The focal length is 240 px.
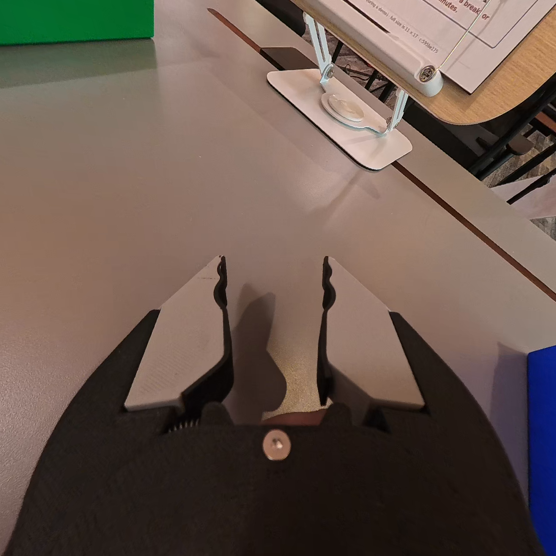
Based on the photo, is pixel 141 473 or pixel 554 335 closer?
pixel 141 473

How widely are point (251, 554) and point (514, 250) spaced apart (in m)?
0.480

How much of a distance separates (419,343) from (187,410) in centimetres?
7.3

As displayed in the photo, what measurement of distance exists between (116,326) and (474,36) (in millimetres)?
355

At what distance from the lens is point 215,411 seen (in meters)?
0.058

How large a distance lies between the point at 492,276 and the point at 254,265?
0.306m

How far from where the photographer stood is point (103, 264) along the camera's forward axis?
157 mm

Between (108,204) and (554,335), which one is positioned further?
(554,335)

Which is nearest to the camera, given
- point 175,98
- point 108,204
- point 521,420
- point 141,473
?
point 141,473

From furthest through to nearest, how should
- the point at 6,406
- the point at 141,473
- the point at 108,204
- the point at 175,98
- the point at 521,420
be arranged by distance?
1. the point at 175,98
2. the point at 521,420
3. the point at 108,204
4. the point at 6,406
5. the point at 141,473

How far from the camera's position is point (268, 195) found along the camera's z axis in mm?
241

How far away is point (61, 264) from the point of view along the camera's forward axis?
0.149 metres

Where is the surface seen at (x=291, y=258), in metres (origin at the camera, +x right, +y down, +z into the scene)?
(0.012, -0.017, 0.212)

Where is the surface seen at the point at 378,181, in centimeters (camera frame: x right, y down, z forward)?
(13.5, -12.9, 32.4)

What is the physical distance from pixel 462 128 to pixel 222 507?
1.542m

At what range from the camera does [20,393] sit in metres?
0.115

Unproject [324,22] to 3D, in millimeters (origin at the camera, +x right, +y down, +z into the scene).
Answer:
(47, -264, 251)

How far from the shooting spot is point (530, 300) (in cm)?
30.4

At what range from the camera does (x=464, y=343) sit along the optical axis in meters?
0.231

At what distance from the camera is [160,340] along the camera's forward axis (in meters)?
0.077

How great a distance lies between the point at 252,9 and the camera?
0.486 m

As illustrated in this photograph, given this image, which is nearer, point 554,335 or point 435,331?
point 435,331

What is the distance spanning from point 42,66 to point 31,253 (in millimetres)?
211
